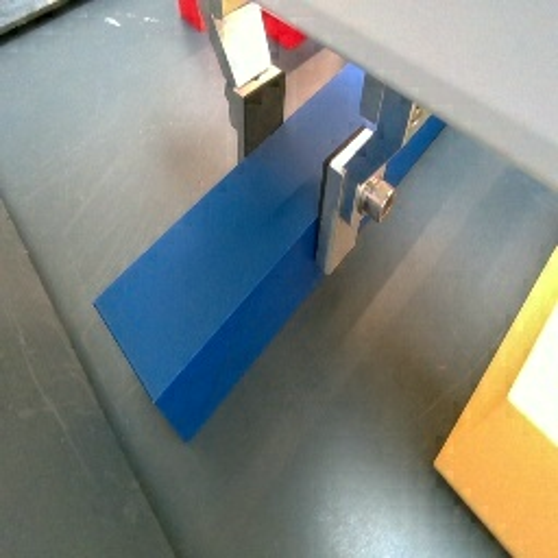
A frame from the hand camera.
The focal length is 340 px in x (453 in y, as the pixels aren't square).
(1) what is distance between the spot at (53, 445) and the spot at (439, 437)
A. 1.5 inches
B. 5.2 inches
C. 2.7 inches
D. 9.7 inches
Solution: B.
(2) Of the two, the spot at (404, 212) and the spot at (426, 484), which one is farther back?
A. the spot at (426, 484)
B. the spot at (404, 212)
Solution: B.
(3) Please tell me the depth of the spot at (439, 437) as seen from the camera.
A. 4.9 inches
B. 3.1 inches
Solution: A.
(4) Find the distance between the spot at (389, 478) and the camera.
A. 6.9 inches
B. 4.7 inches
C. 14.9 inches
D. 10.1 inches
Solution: B.
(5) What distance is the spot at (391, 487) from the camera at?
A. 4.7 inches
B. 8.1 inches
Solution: A.
